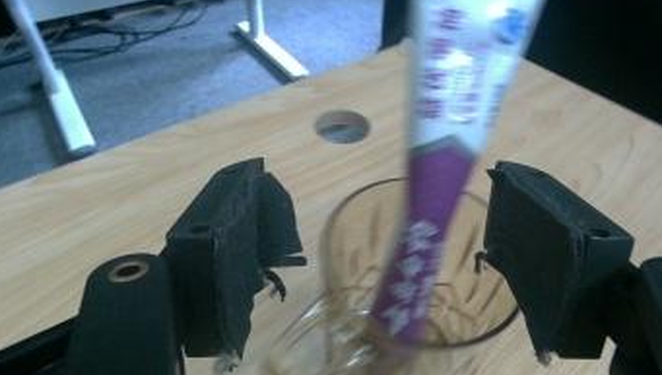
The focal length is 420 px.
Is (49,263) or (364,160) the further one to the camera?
(364,160)

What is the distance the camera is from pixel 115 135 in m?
1.29

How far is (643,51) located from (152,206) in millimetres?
669

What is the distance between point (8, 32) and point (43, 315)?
1859 millimetres

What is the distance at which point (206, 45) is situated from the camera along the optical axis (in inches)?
66.76

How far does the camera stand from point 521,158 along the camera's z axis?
1.151 ft

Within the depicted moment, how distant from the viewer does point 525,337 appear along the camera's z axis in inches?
9.49

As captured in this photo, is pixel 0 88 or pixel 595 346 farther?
pixel 0 88

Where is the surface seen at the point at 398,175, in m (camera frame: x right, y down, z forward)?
(0.054, -0.009, 0.332)

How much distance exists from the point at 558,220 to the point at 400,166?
0.871ft

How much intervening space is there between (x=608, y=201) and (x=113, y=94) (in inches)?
59.39

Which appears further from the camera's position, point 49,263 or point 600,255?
point 49,263

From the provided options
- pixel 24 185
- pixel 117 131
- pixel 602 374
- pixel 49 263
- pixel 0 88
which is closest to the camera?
pixel 602 374

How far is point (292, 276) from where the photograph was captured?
0.871 feet

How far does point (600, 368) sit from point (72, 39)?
2.02 meters

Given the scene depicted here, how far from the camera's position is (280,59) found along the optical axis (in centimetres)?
157.8

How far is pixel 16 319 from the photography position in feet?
0.80

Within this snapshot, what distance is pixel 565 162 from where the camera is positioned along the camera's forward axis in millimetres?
349

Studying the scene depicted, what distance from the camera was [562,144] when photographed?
0.36 m

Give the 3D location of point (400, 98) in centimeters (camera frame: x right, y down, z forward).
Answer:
(6.8, -8.7, 40.7)

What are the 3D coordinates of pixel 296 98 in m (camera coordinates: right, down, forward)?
(-0.033, -0.085, 0.402)

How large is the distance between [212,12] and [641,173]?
1.94m

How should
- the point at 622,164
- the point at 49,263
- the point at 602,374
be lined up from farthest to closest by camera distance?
the point at 622,164
the point at 49,263
the point at 602,374
